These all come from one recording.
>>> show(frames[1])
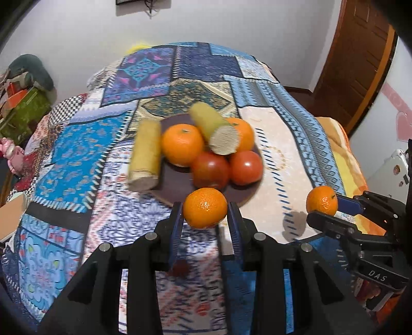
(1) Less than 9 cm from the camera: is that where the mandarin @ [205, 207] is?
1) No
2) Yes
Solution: 1)
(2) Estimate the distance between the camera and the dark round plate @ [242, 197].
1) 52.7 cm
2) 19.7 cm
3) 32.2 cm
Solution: 2)
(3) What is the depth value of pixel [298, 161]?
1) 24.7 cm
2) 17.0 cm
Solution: 1)
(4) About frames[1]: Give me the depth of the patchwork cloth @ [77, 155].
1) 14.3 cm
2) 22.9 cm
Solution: 2)
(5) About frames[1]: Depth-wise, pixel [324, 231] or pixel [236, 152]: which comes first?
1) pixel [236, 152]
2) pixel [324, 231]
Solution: 2)
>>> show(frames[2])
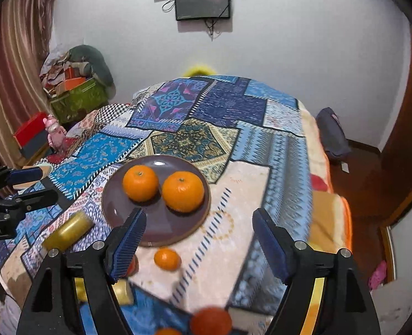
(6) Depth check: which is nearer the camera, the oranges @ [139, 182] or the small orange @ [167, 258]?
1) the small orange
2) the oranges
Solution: 1)
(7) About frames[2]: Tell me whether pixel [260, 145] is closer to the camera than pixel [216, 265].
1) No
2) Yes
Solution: 1)
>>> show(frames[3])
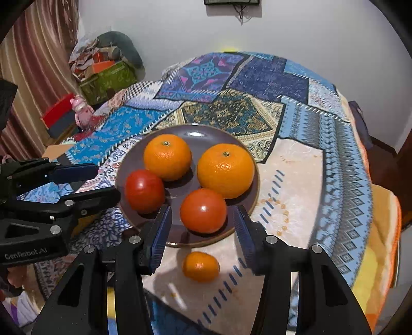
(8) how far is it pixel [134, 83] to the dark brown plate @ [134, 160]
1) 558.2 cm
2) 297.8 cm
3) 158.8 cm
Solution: 3)
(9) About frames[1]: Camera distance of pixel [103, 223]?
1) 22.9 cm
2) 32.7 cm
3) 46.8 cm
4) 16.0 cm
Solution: 4)
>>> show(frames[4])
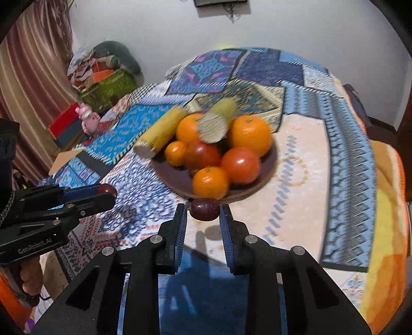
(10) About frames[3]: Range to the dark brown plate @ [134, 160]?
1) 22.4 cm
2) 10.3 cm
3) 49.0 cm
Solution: 1)
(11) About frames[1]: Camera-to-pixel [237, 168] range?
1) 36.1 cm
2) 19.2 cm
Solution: 2)
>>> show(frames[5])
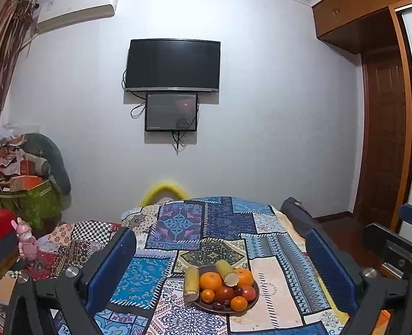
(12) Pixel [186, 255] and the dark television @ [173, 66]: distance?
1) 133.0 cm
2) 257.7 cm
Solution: 1)
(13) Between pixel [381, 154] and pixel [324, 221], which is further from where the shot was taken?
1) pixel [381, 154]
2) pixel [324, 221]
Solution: 2)
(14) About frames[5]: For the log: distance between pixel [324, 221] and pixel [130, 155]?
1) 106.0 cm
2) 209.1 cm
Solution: 2)
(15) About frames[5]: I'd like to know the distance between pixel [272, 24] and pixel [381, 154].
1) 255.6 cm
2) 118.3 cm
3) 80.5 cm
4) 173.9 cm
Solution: 4)
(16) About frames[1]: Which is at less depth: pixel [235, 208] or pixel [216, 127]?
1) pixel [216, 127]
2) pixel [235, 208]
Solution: 2)
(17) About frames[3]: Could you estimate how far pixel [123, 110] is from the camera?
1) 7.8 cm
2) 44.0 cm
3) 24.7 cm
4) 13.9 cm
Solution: 2)
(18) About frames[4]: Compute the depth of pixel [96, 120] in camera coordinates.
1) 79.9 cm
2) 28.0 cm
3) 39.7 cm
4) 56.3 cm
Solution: 1)
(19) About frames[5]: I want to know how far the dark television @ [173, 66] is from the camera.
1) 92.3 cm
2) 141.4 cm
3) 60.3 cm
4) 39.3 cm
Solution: 2)
